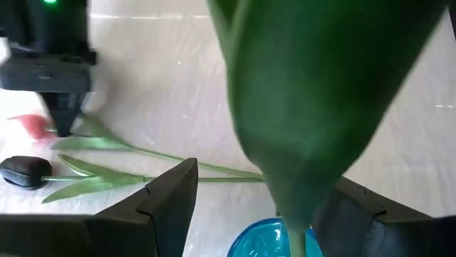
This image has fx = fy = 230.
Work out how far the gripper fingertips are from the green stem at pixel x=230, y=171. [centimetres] approx. 12.8 centimetres
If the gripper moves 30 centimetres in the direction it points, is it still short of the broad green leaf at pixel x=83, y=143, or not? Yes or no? no
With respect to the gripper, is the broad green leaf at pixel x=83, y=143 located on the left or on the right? left
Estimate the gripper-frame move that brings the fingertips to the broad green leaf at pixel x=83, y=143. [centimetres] 17.8 centimetres left, 4.7 centimetres down, 14.3 centimetres forward
